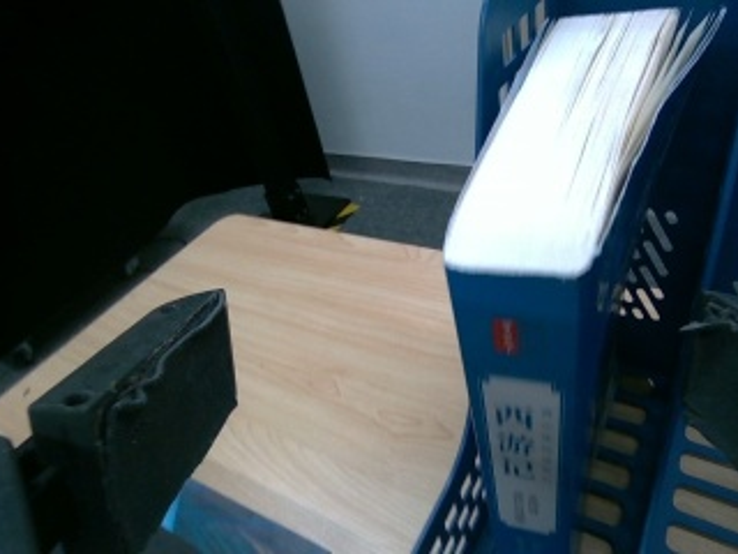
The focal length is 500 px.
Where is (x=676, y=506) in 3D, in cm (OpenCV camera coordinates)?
(17.5, 13.0, 26.8)

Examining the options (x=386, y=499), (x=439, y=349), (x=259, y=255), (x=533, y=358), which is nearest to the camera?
(x=533, y=358)

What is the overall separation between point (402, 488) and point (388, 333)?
0.141 m

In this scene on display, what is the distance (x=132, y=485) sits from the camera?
6.4 centimetres

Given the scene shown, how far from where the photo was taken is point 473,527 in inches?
10.66

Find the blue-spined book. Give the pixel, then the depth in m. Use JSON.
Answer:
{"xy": [554, 278], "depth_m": 0.093}

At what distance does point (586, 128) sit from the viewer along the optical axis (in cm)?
12.9

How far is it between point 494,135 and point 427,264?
14.11 inches

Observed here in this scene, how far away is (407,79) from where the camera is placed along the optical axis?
1.537m

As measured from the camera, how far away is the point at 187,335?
76 millimetres

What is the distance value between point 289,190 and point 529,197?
1.610 m

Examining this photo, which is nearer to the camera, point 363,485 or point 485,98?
point 485,98

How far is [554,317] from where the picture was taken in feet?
0.326

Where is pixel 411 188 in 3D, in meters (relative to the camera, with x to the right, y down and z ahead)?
(0.154, -0.313, 1.760)

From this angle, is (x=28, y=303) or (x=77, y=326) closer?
(x=28, y=303)

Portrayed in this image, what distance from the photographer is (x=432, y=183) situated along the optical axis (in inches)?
68.70

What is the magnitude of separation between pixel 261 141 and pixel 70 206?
0.545 meters

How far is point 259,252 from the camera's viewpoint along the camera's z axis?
582 millimetres
